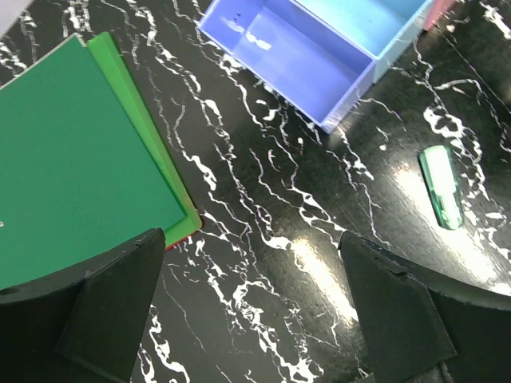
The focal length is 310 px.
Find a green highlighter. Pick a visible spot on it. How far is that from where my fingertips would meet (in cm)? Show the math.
Where the fingertips would meet: pixel (252, 234), depth ≈ 14.9 cm
Green highlighter: pixel (441, 185), depth ≈ 30.7 cm
Ahead = object depth - fingertip depth = 30.7 - 14.9 = 15.8 cm
Right of the fingertips ≈ 18.6 cm
Down from the fingertips ≈ -2.8 cm
Straight-line distance = √(ahead² + right² + down²) = √(15.8² + 18.6² + (-2.8)²) = 24.6 cm
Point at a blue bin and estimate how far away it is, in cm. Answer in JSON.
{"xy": [303, 56], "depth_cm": 35.6}
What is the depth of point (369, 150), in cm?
34.0
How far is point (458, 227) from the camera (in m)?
0.31
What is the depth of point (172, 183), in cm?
40.5
